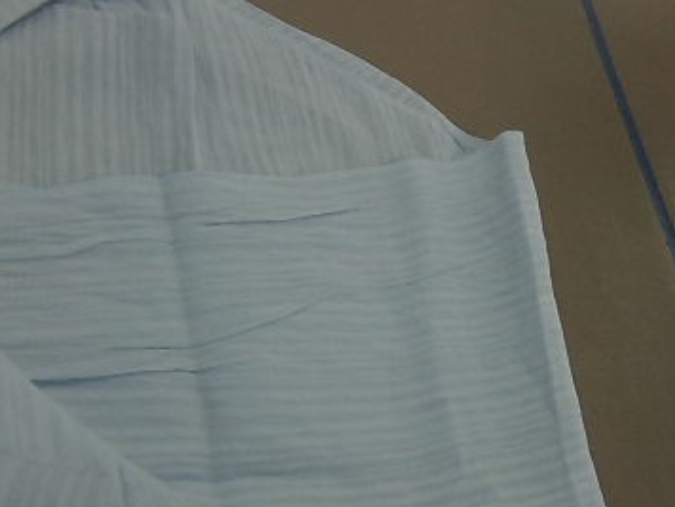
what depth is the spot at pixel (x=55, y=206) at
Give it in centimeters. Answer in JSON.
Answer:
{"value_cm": 27.4}
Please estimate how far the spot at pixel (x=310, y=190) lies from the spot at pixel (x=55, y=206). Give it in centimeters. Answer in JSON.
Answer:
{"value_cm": 9.7}
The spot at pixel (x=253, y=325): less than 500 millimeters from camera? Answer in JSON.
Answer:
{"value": true}
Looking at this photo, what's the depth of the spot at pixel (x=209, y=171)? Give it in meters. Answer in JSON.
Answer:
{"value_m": 0.311}
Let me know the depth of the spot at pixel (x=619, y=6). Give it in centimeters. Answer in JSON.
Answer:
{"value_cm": 56.8}
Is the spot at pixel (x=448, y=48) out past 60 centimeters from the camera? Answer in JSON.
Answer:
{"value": false}
